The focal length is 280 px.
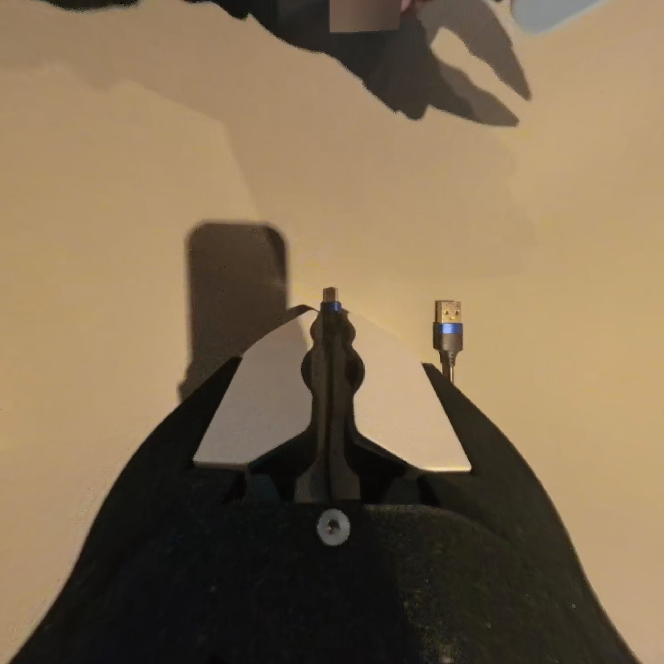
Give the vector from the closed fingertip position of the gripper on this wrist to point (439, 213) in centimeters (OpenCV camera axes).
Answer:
(6.2, -5.8, 1.7)

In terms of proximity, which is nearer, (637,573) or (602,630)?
(602,630)

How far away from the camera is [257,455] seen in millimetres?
64

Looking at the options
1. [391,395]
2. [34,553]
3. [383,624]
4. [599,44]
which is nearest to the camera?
[383,624]

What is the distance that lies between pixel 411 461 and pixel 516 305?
149 millimetres

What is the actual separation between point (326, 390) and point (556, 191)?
188 mm

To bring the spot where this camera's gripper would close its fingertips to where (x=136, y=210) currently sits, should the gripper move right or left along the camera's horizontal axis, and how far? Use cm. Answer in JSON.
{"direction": "left", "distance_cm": 9.2}

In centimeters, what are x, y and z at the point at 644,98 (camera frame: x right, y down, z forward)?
(20.8, -15.6, 18.6)

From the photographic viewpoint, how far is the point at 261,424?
7.1 centimetres

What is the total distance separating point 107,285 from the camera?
5.11 inches

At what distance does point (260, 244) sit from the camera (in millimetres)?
143

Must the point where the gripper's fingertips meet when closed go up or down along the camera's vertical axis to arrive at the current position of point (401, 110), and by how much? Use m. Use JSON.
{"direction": "up", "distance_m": 0.114}

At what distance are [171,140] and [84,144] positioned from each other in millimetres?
37

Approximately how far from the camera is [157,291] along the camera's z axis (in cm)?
13.4

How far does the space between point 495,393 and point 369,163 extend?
151 millimetres

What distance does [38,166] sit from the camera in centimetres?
12.5

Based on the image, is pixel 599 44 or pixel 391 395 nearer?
pixel 391 395

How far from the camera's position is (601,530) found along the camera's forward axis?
18.0 centimetres

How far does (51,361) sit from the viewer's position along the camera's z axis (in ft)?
0.411

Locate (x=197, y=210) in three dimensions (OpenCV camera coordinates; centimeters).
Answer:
(-6.6, -6.0, 13.7)

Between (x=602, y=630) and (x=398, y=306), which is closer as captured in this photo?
(x=602, y=630)

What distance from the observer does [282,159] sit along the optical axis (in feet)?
0.475

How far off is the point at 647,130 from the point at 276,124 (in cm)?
24.6

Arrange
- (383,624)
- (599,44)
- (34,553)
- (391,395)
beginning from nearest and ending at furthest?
(383,624) < (391,395) < (34,553) < (599,44)

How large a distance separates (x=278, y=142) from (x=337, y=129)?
33mm

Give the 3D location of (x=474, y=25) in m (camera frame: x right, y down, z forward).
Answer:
(0.084, -0.181, 0.164)

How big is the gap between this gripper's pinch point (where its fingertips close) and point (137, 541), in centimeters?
11.0
